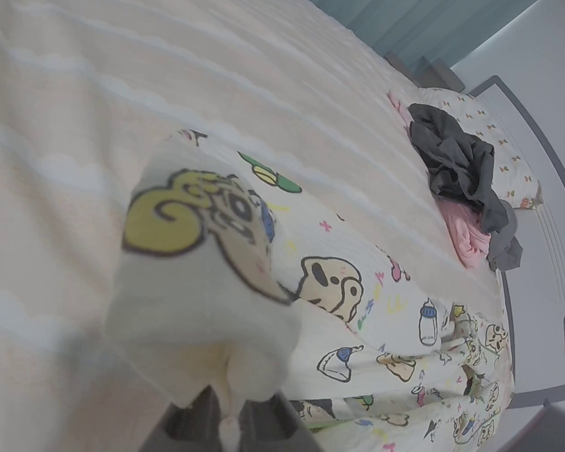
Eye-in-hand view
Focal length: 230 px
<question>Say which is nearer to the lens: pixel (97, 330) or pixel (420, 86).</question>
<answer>Pixel (97, 330).</answer>
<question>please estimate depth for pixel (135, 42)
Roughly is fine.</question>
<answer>6 inches.</answer>
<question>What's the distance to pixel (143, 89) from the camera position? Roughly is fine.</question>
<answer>5 inches.</answer>
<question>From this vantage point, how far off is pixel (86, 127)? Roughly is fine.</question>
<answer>4 inches.</answer>
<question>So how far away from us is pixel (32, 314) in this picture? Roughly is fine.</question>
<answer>2 inches.</answer>
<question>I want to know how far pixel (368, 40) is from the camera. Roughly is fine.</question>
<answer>46 inches.</answer>
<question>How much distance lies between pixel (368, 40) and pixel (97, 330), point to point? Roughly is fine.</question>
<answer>66 inches.</answer>
